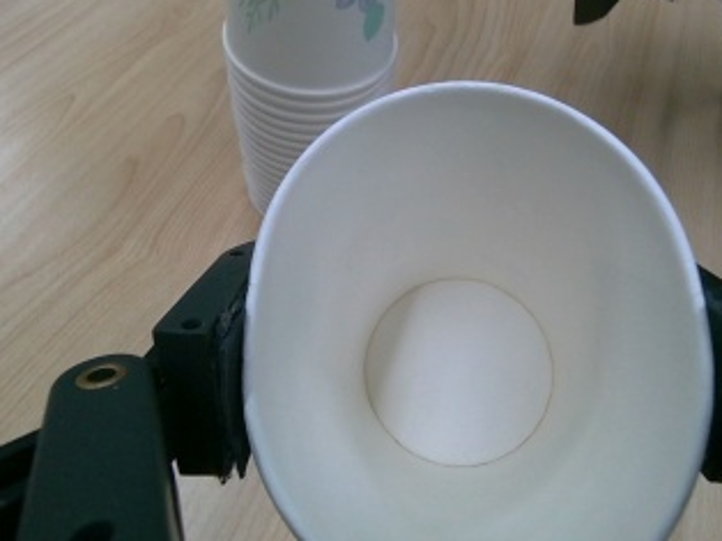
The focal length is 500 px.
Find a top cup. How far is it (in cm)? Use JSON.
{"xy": [311, 40], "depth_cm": 17.7}
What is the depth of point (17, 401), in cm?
20.9
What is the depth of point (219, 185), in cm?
28.0
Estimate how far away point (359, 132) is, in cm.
7.9
